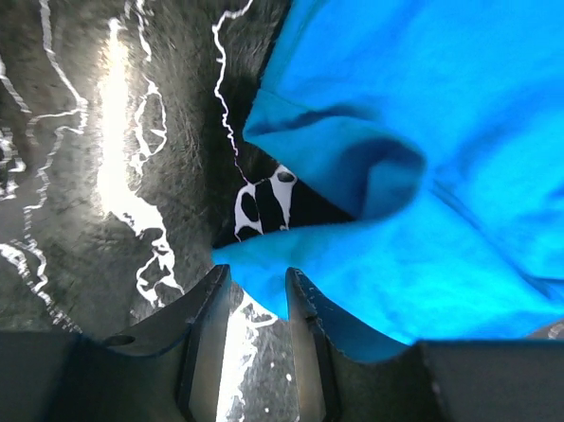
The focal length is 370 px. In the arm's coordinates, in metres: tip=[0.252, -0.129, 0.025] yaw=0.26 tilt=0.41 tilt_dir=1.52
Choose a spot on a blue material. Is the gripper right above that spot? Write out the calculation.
Blue material: at (415, 111)
Spot straight below the gripper: (254, 262)
Gap right in the image ≈ 0.060 m
Gap up in the image ≈ 0.064 m
Image right, in the arm's axes = (cos(yaw), sin(yaw)) = (cos(0.26), sin(0.26)) = (0.966, 0.257)
Image up, in the arm's axes = (-sin(yaw), cos(yaw)) = (-0.257, 0.966)
Move = gap right * image right + gap up * image up = 0.060 * (0.966, 0.257) + 0.064 * (-0.257, 0.966) = (0.042, 0.077) m
Target = tip + move = (0.252, -0.129) + (0.042, 0.077) = (0.294, -0.052) m
Distance to move = sqrt(0.042^2 + 0.077^2) = 0.088 m
Lined up (within 0.02 m)? 0.088 >= 0.02, so no
